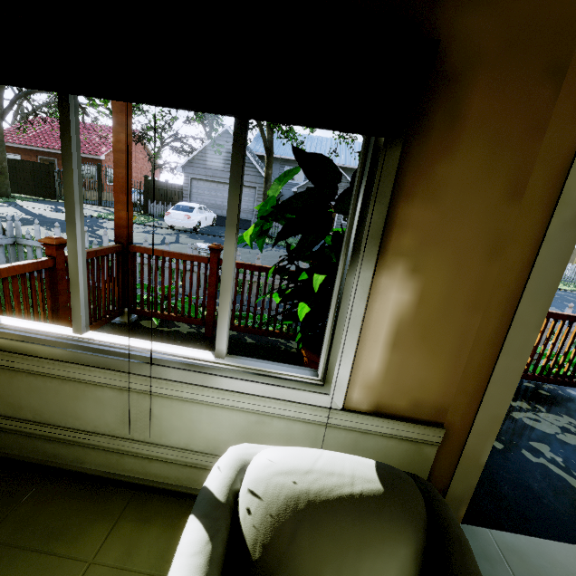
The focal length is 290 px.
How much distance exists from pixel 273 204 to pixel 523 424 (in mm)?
3028

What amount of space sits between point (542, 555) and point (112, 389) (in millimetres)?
2456

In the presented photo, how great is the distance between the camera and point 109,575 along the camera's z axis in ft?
4.05

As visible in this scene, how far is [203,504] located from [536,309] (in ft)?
4.73

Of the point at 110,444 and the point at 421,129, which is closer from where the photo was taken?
the point at 421,129

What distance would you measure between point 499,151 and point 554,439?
2.78 metres

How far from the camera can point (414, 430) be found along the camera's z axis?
139cm

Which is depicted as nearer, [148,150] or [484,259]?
[484,259]

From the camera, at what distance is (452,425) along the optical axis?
1397mm

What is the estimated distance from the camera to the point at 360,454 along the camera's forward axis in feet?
4.81

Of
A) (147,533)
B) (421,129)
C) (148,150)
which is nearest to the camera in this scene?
(421,129)

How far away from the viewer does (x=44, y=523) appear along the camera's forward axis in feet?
4.53

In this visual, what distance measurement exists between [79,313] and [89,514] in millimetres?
1004

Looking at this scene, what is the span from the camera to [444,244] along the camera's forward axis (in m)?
1.18

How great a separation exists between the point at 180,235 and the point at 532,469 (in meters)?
14.8

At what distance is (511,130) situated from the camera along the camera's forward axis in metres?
1.06

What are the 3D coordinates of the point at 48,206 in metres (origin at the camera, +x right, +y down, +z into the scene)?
(-14.87, -5.09, 17.98)

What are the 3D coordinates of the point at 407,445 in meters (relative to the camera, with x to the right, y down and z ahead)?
(0.59, 0.77, 1.43)

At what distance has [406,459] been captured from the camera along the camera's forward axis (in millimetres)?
1453

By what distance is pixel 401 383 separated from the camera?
1.36 metres

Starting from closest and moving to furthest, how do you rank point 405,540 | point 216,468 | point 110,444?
point 405,540 → point 216,468 → point 110,444

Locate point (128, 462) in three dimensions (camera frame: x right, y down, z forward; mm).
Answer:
(-884, 964, 1603)
